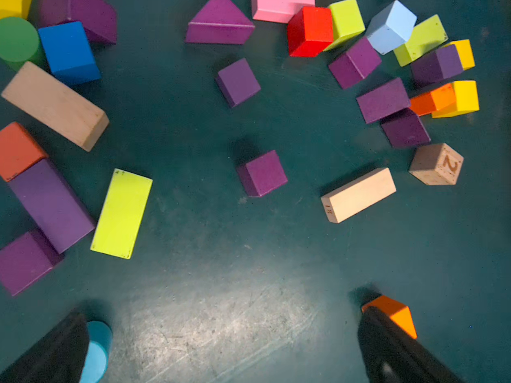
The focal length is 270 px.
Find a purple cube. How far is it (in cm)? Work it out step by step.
Location: (263, 176)
Edge pixels: (254, 159), (270, 191)
Span in the image = √((270 - 254)² + (191 - 159)²) = 36 px
Physical span ≈ 2.8 cm
Depth = focal length × physical span / span in the image = 270 × 2.8 / 36 = 21.0 cm
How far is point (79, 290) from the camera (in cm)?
21.1
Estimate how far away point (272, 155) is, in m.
0.226
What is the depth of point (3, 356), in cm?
19.6
